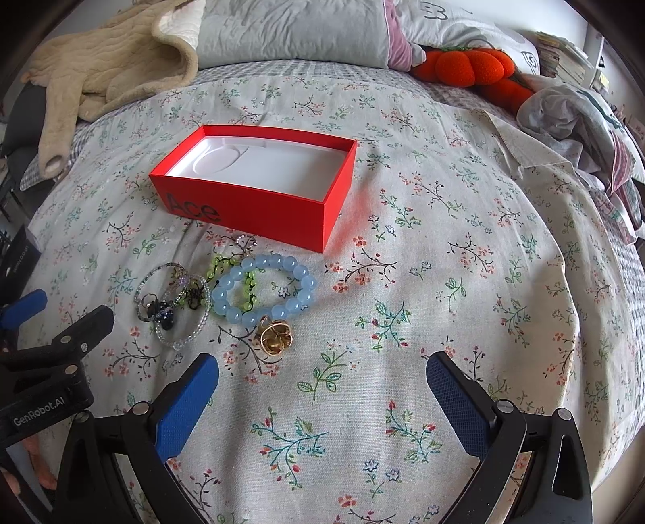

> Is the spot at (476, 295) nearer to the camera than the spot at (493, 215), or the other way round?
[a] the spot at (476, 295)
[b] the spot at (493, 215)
a
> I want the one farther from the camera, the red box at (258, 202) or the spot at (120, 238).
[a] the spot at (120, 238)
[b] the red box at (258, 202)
a
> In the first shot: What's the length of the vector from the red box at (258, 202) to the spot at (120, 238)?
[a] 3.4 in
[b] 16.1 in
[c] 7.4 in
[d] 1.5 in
c
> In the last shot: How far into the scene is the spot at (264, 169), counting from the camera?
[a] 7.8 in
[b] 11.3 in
a
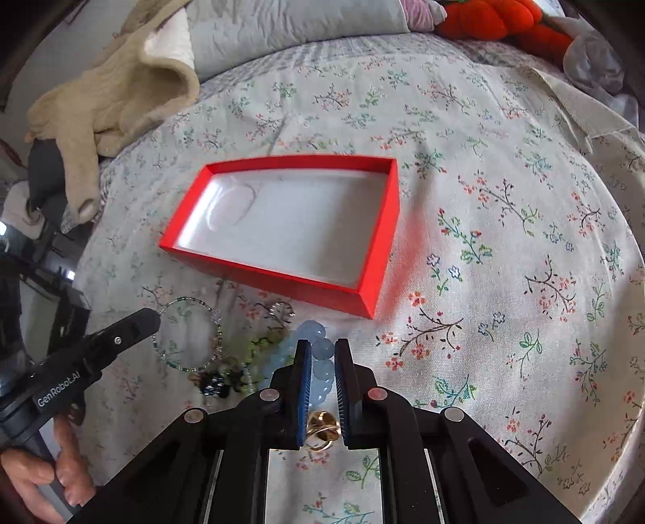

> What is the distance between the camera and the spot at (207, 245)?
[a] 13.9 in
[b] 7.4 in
b
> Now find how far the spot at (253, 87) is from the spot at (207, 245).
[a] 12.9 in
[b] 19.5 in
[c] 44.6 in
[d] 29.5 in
a
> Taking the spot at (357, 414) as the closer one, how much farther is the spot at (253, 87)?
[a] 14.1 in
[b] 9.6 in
b
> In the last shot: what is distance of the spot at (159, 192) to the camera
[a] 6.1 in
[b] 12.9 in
b
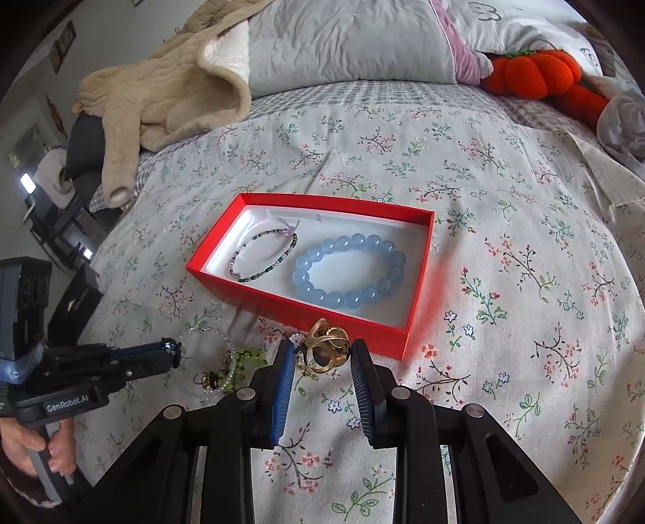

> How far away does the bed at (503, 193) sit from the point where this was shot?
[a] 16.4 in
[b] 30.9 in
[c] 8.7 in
c
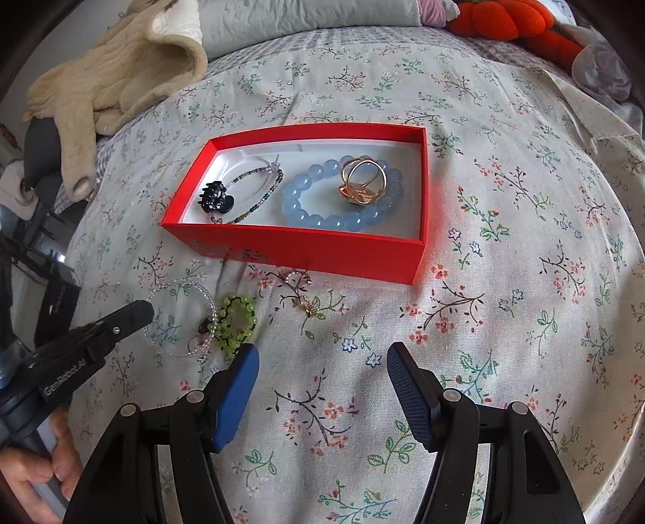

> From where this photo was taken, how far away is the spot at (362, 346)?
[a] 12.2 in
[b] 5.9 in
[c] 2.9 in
b
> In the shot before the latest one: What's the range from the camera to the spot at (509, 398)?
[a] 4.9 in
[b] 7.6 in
a
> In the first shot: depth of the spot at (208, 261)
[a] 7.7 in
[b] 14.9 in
a
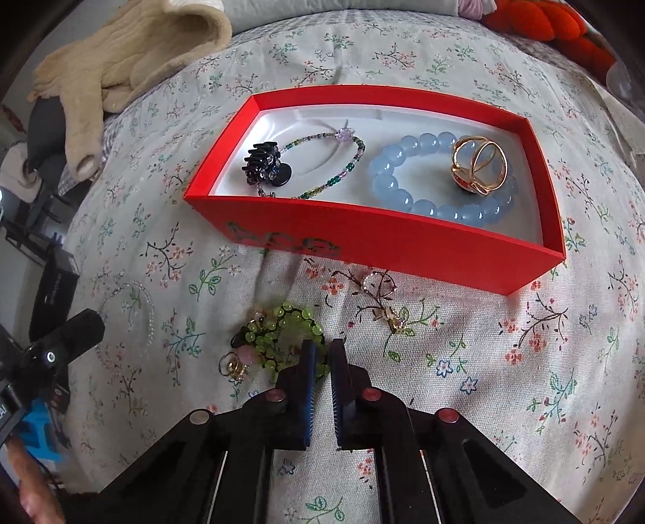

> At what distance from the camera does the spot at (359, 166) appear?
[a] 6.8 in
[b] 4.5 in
b
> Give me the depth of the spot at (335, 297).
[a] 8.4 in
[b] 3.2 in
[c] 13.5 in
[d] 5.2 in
d
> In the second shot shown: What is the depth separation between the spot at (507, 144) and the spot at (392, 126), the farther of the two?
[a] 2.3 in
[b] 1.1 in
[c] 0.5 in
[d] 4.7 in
a
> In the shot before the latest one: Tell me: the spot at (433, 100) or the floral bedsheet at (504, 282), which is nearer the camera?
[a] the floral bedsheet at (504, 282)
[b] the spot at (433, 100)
a
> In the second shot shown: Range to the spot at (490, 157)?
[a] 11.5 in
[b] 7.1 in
b
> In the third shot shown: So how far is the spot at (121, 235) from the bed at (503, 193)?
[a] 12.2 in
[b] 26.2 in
b
